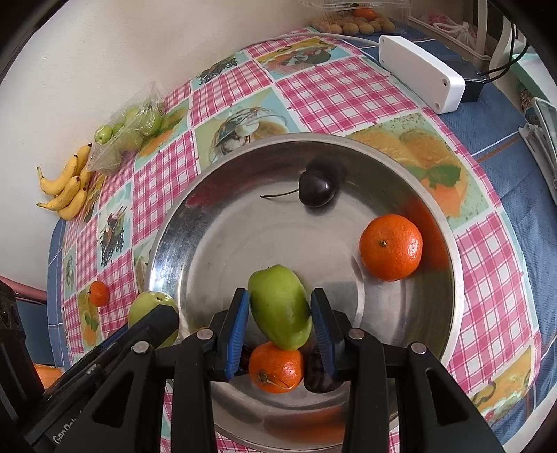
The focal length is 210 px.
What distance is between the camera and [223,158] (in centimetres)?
16.3

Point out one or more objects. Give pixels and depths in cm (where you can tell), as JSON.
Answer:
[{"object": "dark cherry", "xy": [322, 369]}, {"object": "steel bowl", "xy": [449, 244], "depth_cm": 9.3}, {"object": "slimmer green fruit", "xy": [279, 307], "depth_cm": 11.5}, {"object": "stemmed cherry", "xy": [315, 190], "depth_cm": 14.7}, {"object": "mandarin", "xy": [275, 366], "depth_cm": 11.1}]

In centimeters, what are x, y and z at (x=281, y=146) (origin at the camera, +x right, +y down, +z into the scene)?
(0.3, -7.1, 15.2)

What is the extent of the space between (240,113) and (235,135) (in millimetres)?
37

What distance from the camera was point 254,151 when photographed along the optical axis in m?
0.16

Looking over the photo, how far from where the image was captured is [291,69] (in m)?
0.22

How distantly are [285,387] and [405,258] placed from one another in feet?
0.34

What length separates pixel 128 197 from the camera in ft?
0.86

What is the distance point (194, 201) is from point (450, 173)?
0.22 meters

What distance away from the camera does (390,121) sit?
0.16 meters

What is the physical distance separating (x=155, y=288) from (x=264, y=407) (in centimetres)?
13.5

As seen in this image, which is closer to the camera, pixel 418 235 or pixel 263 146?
pixel 418 235

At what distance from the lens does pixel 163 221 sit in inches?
6.67

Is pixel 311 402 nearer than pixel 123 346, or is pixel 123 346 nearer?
pixel 123 346

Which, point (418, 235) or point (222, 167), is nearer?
point (418, 235)

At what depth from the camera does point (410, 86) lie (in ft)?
0.51

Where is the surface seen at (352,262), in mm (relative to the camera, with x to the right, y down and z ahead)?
(52, 16, 143)

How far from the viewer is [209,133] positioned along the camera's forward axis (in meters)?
0.23
